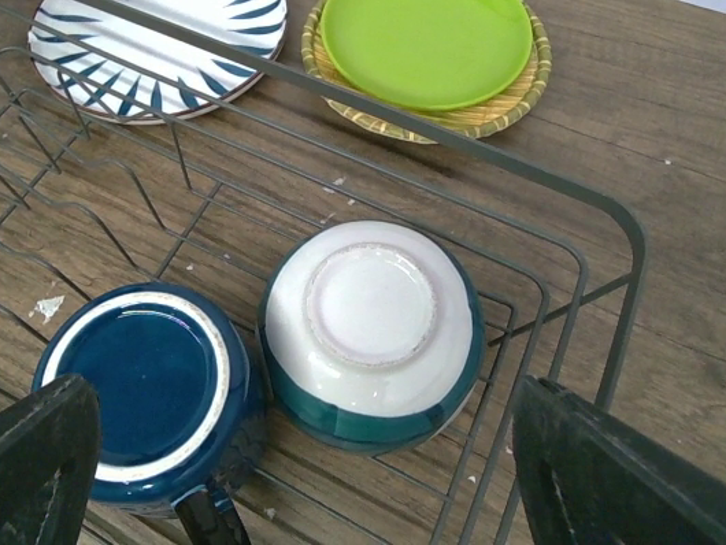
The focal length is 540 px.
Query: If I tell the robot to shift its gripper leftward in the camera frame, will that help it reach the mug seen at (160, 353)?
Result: yes
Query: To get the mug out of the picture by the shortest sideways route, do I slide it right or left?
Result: left
